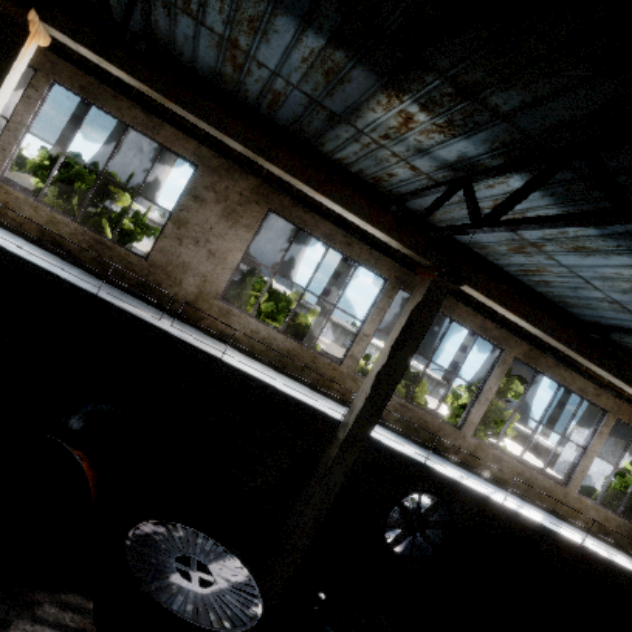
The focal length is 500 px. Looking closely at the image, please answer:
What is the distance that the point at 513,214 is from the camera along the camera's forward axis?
10.7 meters

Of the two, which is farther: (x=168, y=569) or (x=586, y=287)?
(x=586, y=287)

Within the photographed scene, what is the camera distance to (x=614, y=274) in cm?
1123

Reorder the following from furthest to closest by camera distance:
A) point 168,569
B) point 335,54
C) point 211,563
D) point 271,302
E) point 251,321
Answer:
point 271,302, point 251,321, point 335,54, point 211,563, point 168,569

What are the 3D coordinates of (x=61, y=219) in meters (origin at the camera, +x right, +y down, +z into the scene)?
(-5.96, -2.26, 10.93)

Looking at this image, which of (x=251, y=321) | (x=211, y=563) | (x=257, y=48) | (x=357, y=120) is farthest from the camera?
(x=251, y=321)

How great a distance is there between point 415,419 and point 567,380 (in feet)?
15.8

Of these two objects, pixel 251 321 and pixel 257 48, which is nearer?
pixel 257 48

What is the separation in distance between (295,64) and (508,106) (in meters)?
3.89

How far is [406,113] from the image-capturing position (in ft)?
29.0

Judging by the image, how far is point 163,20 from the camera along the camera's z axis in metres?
9.75

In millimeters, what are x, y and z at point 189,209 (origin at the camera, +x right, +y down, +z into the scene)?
(-3113, -2595, 11729)

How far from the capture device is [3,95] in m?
7.92

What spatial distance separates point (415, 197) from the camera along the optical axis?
11.9m

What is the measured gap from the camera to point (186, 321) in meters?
12.0

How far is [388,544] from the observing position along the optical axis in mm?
14280

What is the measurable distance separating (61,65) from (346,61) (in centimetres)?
685

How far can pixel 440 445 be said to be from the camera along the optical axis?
47.5 feet

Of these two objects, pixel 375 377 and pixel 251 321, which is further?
pixel 251 321

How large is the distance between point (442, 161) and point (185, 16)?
18.8 feet

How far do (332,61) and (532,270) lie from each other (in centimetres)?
788

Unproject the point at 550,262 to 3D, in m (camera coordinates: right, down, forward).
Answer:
(5.42, -1.28, 12.25)

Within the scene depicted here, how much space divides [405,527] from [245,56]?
1269cm
